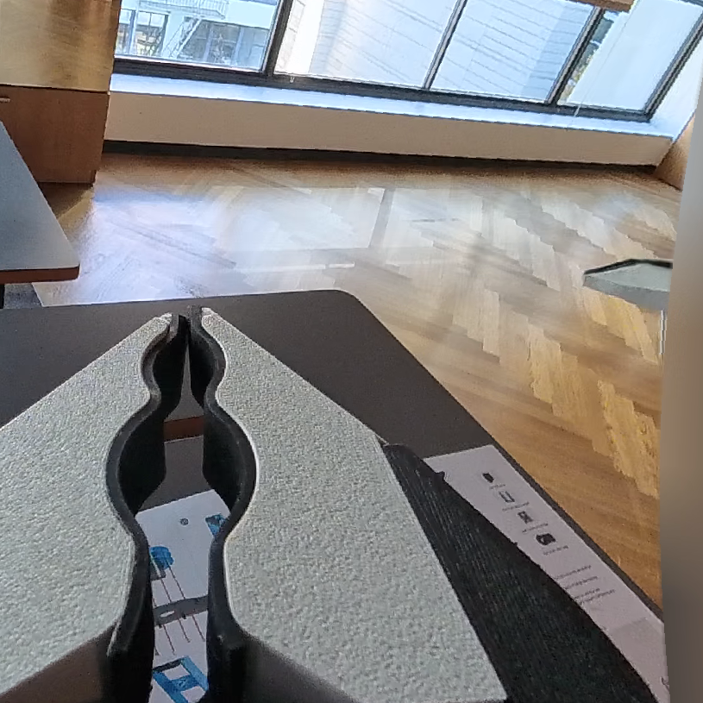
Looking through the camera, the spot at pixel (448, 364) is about 9.3 ft away.
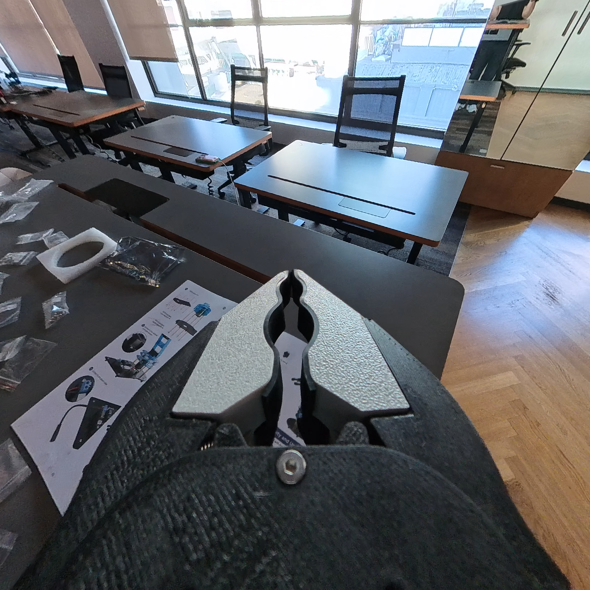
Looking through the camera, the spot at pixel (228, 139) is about 6.4 ft away.
